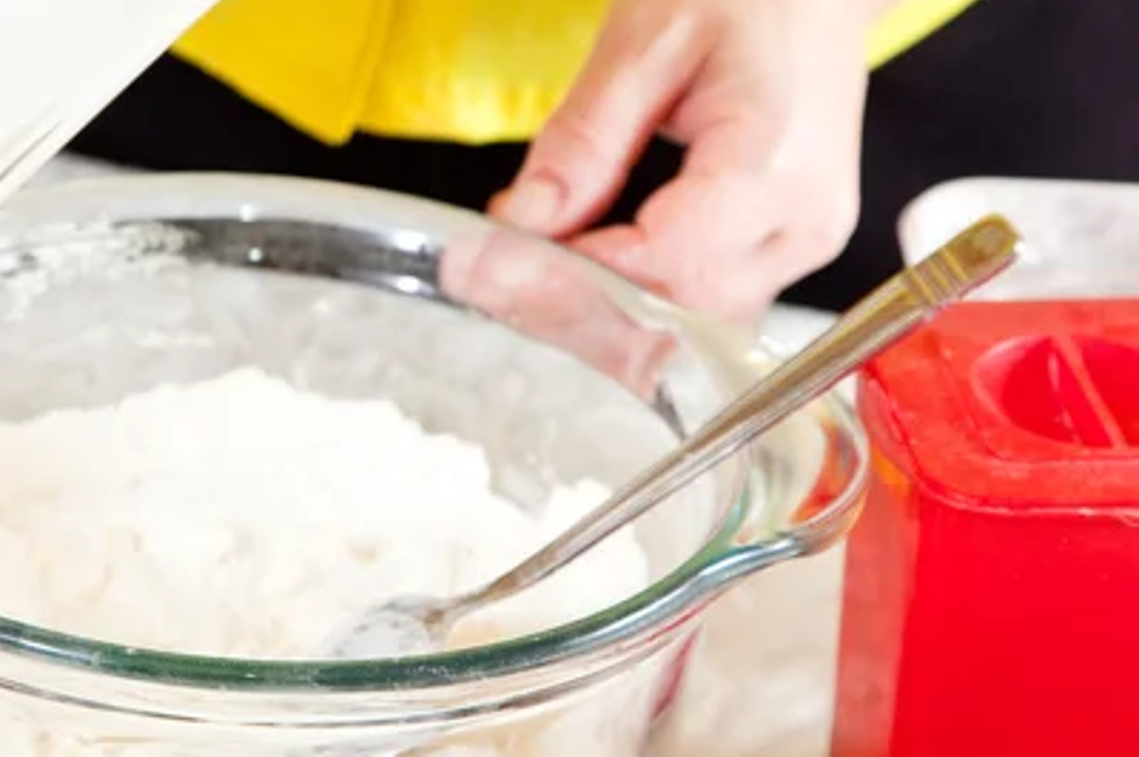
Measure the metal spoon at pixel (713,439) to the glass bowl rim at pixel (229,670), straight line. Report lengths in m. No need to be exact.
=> 0.13
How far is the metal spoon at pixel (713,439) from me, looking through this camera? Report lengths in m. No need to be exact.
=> 0.66
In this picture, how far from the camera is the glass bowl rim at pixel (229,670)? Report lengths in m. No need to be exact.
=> 0.59
